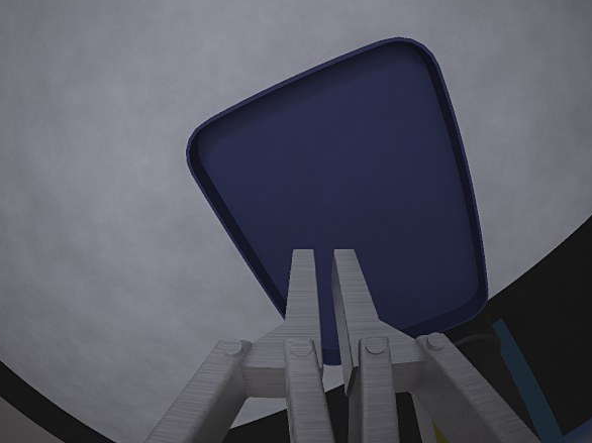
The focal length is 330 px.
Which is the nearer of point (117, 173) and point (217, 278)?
point (117, 173)

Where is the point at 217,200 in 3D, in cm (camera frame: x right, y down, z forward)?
(-5.6, -1.5, 23.0)

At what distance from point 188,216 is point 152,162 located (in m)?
0.051

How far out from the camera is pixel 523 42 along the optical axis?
175 millimetres

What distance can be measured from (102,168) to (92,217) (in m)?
0.052

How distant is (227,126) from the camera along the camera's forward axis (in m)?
0.213

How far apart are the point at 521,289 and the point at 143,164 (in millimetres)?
1596

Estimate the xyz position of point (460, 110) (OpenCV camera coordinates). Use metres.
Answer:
(0.117, -0.078, 0.204)

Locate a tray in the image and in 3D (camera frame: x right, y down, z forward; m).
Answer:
[353, 187], at (0.041, -0.024, 0.231)

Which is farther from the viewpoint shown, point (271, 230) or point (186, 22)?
point (271, 230)

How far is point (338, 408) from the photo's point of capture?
168.7cm

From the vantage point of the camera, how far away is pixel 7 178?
236 millimetres

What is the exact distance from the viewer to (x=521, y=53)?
0.179m

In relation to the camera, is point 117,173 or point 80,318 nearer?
point 117,173

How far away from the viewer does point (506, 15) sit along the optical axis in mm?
167

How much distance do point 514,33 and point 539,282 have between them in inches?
59.86

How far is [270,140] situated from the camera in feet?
0.712

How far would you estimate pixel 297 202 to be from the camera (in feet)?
0.781
